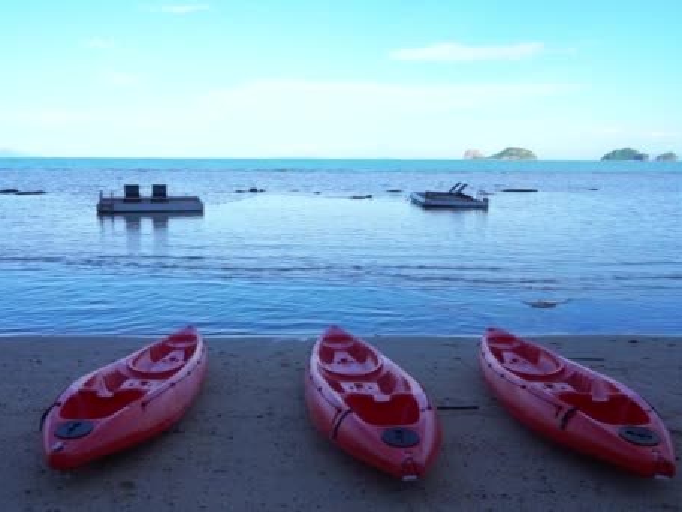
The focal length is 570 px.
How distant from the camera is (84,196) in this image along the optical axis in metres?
47.4

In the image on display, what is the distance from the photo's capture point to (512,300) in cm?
1309

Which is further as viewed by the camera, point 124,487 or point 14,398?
point 14,398

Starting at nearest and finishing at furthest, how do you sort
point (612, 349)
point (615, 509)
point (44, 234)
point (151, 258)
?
point (615, 509), point (612, 349), point (151, 258), point (44, 234)

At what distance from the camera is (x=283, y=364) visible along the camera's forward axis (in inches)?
319

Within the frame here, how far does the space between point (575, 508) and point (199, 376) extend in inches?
165

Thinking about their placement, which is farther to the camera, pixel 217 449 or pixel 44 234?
pixel 44 234

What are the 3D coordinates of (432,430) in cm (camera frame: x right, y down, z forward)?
(84, 161, 530)

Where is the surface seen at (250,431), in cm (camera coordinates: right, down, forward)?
(-98, 190, 609)

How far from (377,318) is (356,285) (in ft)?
9.82

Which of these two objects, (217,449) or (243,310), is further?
(243,310)

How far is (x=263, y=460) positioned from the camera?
18.1 ft

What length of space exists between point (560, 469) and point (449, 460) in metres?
1.02

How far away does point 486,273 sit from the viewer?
1647 centimetres

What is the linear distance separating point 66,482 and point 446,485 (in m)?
3.42

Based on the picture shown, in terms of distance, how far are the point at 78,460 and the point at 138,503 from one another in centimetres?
66

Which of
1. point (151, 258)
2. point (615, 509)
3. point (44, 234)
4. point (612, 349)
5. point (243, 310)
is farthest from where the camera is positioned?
point (44, 234)

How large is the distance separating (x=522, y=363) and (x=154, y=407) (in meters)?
4.71

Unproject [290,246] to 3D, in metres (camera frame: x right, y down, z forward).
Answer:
(-1.87, -0.36, 20.95)

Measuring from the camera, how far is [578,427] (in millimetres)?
5493

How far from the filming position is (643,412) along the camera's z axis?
5.59m

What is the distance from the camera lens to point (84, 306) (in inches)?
457

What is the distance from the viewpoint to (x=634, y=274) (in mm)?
16456
